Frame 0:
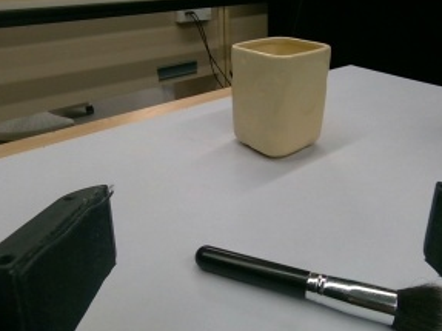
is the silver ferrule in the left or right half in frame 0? right
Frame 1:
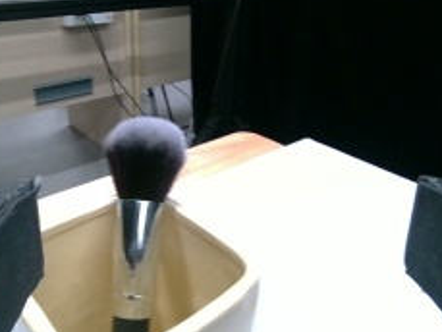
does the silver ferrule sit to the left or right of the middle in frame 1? left
